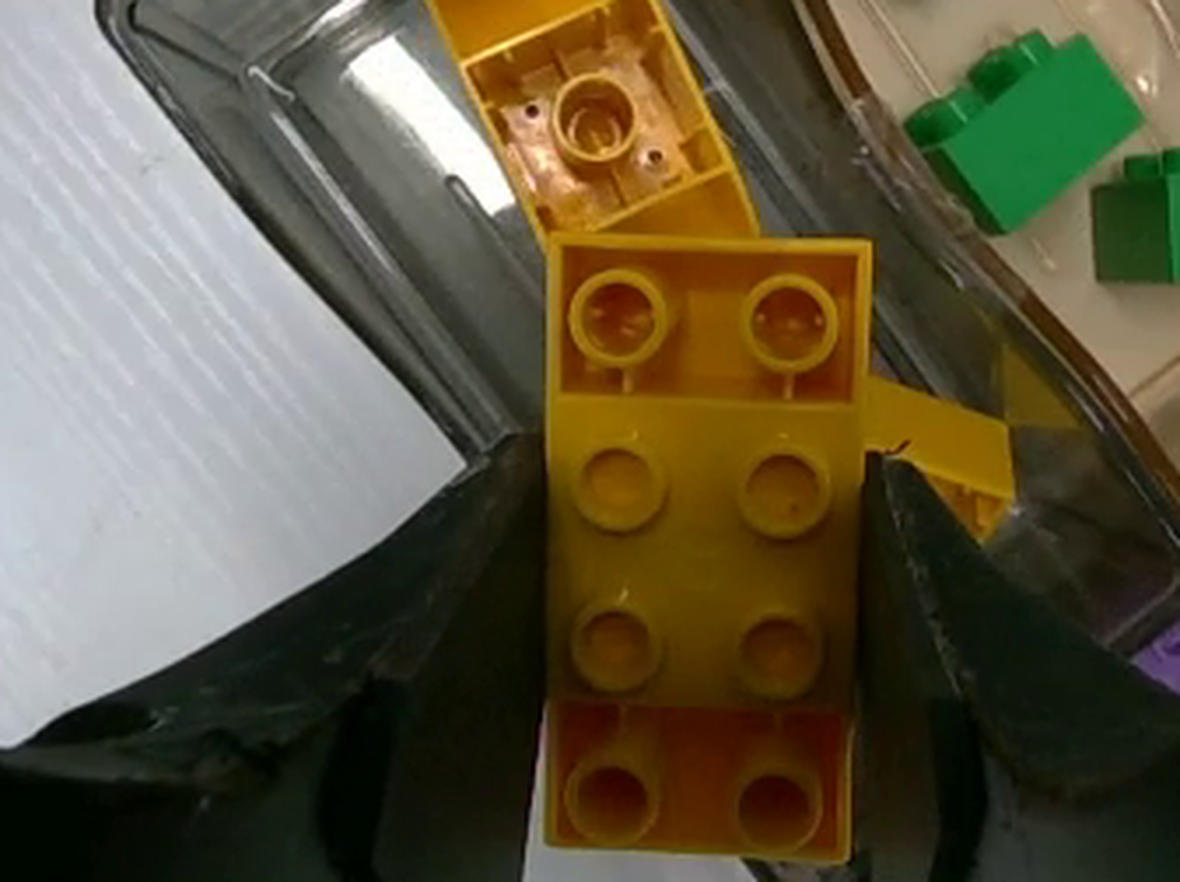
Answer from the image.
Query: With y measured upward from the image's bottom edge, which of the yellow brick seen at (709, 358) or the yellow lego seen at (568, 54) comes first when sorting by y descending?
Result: the yellow lego
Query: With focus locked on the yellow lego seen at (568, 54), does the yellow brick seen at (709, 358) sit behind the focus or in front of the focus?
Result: in front of the focus
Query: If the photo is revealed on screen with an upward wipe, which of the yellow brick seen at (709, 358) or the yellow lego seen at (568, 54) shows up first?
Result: the yellow brick
